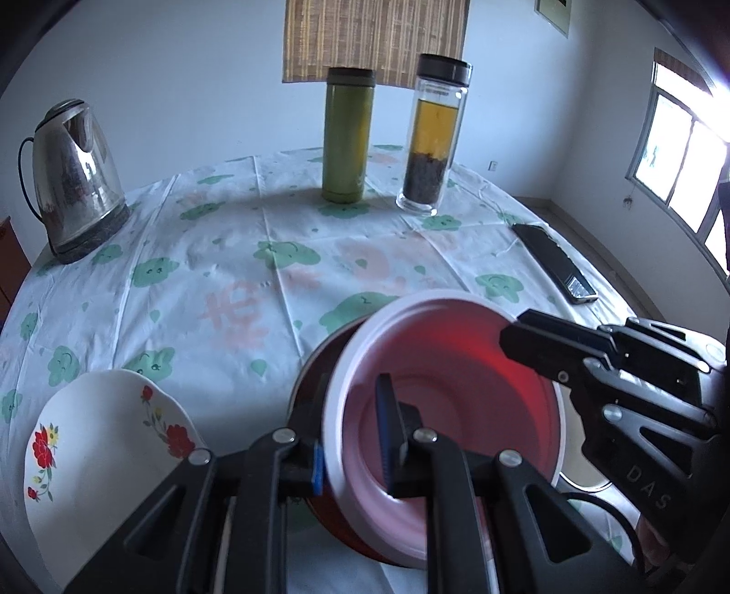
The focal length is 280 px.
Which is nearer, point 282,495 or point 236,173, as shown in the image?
point 282,495

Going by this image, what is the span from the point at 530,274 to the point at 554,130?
9.663 ft

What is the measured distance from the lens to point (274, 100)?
1.17 m

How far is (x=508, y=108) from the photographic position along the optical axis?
1.59 meters

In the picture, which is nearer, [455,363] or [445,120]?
[455,363]

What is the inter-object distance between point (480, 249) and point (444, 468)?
1.003ft

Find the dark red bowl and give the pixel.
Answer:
(320, 366)

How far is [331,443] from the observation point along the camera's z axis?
0.254ft

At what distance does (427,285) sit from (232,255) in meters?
0.20

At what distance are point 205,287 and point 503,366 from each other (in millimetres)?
247

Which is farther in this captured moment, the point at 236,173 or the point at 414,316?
the point at 236,173

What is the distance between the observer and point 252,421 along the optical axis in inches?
6.33

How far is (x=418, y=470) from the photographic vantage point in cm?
6.8

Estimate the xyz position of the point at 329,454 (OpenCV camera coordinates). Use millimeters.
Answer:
(-8, 43, 76)

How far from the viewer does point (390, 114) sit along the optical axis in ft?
4.79

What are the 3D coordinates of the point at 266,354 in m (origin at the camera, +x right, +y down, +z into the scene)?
(-0.066, 0.031, 0.195)

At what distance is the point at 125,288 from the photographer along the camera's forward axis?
22.4cm

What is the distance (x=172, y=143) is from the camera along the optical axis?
1.08m
